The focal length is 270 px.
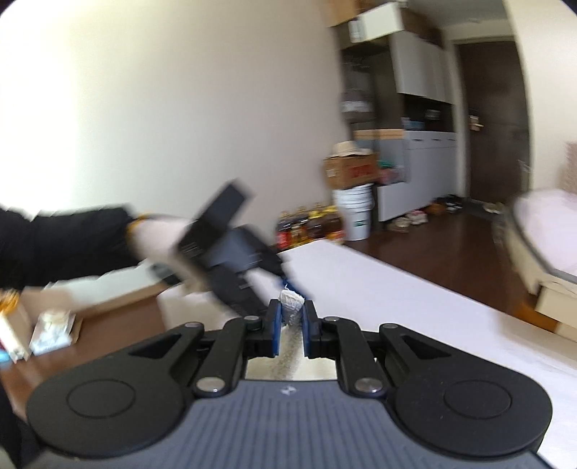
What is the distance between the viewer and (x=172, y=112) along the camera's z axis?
58.41 inches

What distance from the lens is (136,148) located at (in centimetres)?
143.7

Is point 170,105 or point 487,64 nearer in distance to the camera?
point 170,105

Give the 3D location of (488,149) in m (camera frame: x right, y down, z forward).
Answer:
(2.412, -1.118, 2.480)

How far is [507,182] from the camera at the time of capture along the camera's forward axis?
2.340 meters

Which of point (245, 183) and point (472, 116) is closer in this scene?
point (245, 183)

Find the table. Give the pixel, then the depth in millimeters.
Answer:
(396, 306), 361 millimeters

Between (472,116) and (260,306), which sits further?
(472,116)

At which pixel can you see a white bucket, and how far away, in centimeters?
(355,212), 213.5 centimeters

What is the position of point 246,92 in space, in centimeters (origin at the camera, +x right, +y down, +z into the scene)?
(-32.7, -106.3, 168.9)

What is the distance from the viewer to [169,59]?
1.337 m

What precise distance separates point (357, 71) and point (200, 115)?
59.29 inches

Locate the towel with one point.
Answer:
[290, 306]

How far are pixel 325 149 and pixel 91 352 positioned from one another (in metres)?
2.292

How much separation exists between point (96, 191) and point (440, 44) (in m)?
3.686

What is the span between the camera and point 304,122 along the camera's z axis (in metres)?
1.998

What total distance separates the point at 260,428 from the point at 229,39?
82.84 inches

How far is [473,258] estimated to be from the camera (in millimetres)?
1685

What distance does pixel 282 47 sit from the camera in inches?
66.50

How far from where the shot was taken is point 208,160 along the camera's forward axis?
5.622 ft
